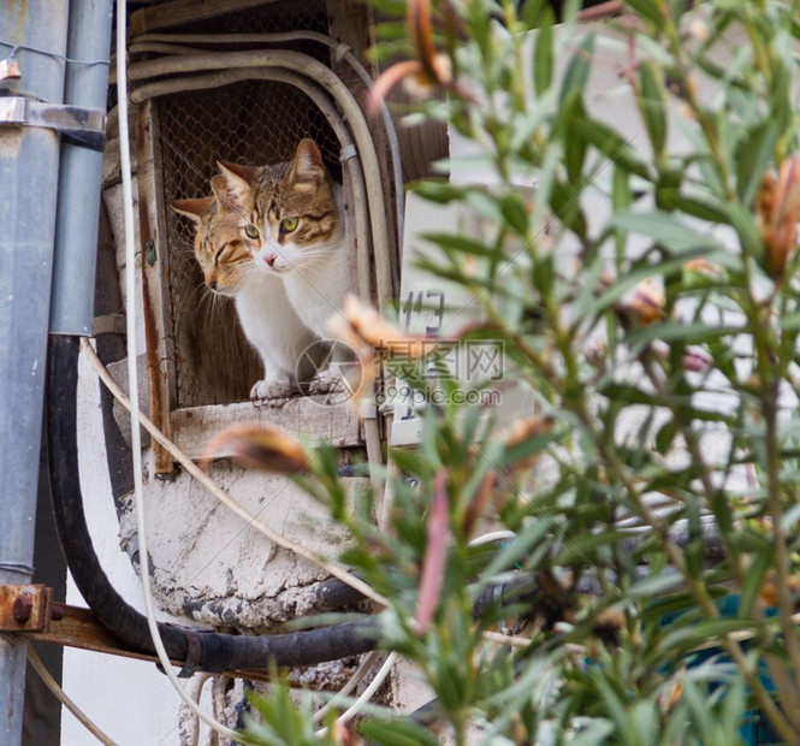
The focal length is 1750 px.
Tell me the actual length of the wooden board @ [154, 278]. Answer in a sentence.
Measured along its longest side, the wooden board @ [154, 278] is about 0.48 m.

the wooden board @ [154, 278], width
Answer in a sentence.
In reality, the wooden board @ [154, 278] is 0.03 m wide.

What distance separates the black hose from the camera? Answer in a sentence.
Along the camera's viewing axis, the black hose is 1.73 m out.

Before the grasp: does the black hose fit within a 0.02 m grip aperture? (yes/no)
no

